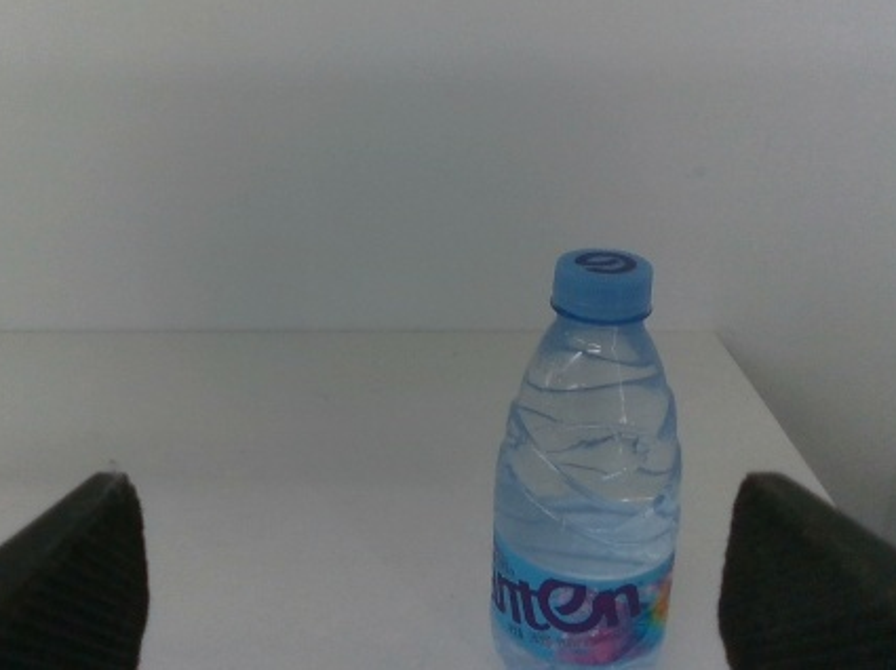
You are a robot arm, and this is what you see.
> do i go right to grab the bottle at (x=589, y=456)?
yes
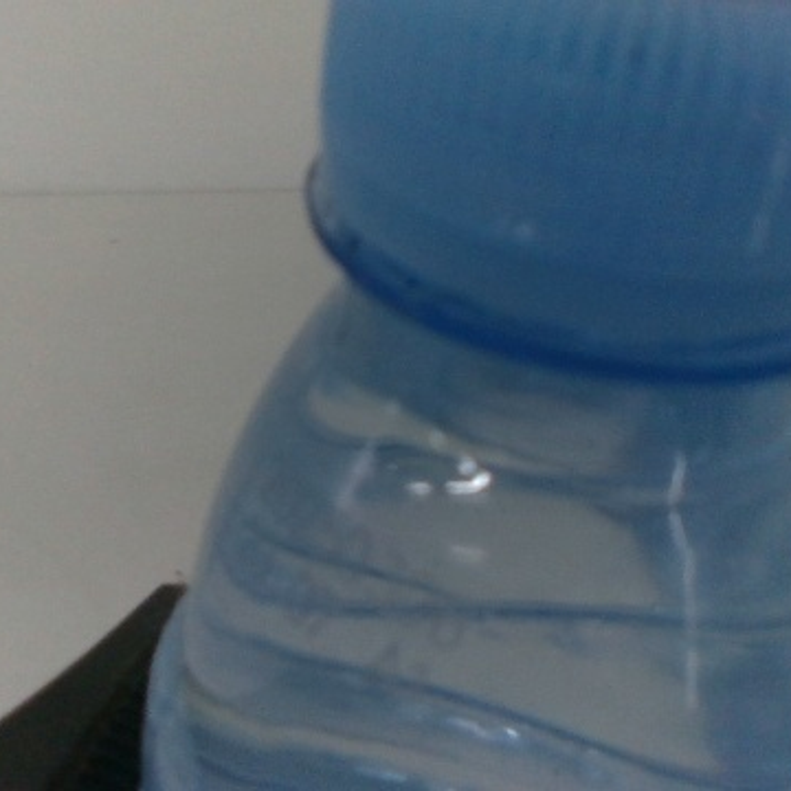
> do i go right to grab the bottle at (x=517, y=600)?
yes
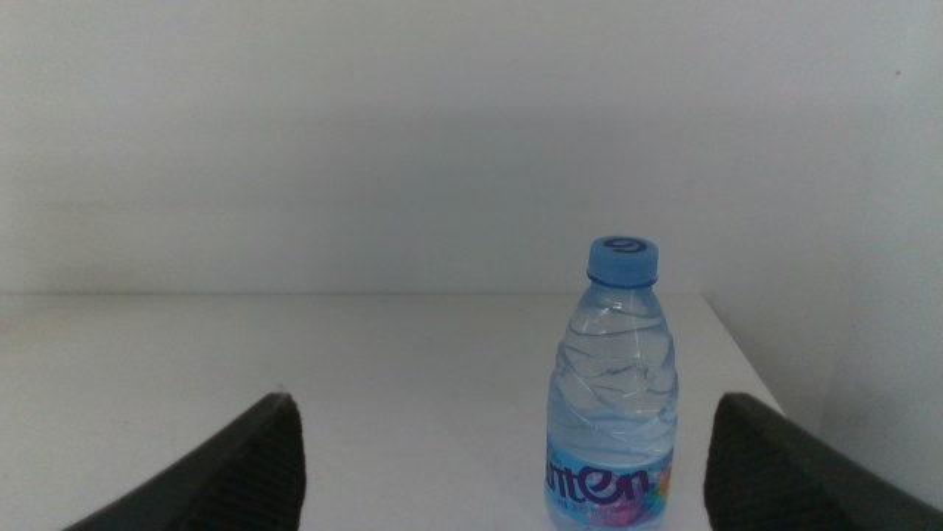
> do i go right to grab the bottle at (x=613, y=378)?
yes
